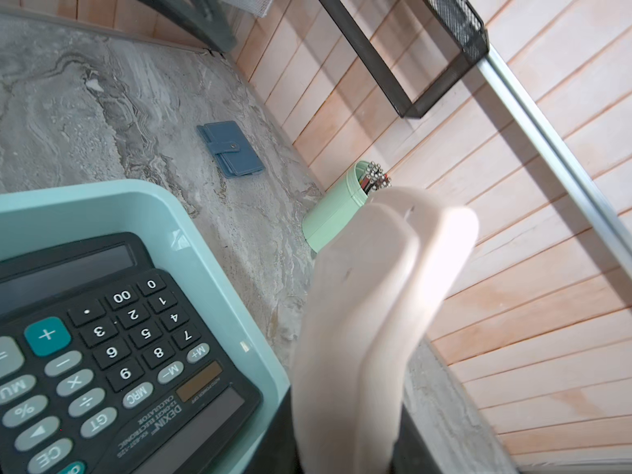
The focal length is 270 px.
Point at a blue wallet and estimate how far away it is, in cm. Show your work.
Position in the image: (238, 161)
Edges: (215, 122), (246, 174)
Size in the image = sqrt((246 - 215)^2 + (174 - 122)^2) = 61 px
Actual size ≈ 10.8 cm
Distance from the camera = focal length * actual size / size in the image = 270 * 10.8 / 61 = 47.8 cm
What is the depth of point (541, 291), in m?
0.514
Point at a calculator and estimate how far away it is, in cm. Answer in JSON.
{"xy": [111, 397], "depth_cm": 17.6}
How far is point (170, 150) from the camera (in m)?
0.429
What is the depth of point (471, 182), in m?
0.526
